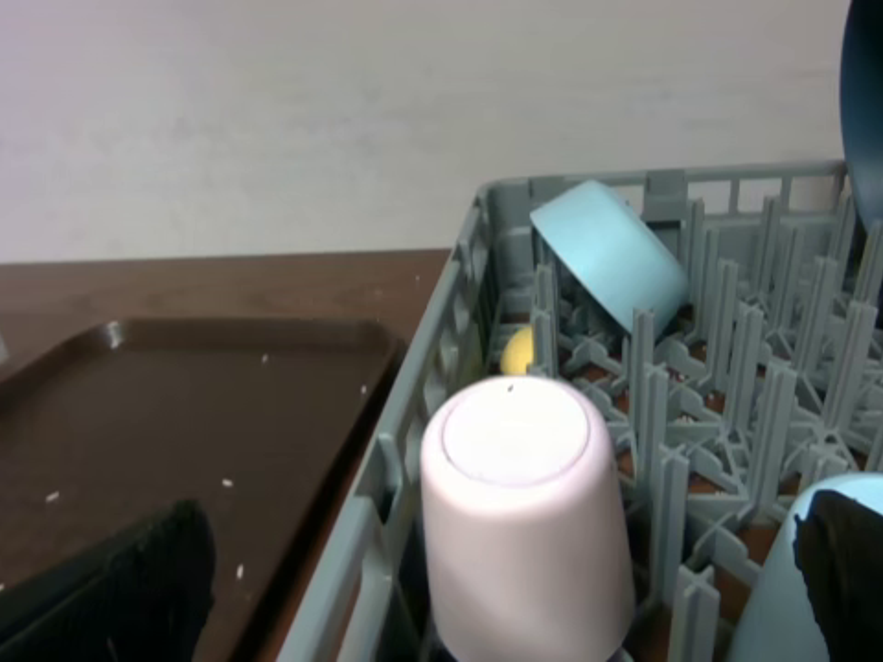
How far left/right must the TCP travel to sit in line with the light blue cup near (620, 263), in metres?
right by 0.071
Depth reading at the light blue cup near (620, 263), in metres? Leave out the unit.
0.346
